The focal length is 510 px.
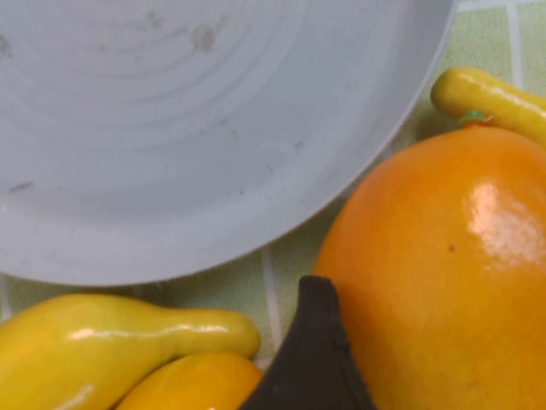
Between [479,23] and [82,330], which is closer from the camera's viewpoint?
[82,330]

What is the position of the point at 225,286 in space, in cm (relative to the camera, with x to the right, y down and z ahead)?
(-1.4, 2.3, 15.9)

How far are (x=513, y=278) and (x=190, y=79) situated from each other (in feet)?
0.349

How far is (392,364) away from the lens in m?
0.097

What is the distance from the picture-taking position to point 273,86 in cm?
15.4

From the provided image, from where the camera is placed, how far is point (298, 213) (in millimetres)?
140

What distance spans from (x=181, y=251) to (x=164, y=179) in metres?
0.026

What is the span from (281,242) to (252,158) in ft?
0.089

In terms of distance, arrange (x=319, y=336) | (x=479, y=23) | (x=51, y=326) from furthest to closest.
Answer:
(x=479, y=23) → (x=51, y=326) → (x=319, y=336)

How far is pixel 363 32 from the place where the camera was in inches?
5.98

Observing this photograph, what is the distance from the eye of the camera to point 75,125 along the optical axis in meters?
0.159

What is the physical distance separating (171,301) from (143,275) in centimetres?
2.3

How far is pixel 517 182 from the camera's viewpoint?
0.097 m

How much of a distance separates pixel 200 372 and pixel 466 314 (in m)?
0.065

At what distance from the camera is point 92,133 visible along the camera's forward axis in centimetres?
15.9

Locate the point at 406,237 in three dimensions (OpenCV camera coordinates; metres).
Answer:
(0.026, 0.005, 0.099)

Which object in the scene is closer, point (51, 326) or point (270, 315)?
point (51, 326)

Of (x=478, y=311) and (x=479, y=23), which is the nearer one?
(x=478, y=311)

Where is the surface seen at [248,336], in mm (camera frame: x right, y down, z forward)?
(-6, 35, 147)

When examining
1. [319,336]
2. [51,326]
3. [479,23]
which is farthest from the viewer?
[479,23]

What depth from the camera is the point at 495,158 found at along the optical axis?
101 mm

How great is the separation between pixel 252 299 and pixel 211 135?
52 mm

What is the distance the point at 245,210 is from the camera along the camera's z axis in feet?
0.491
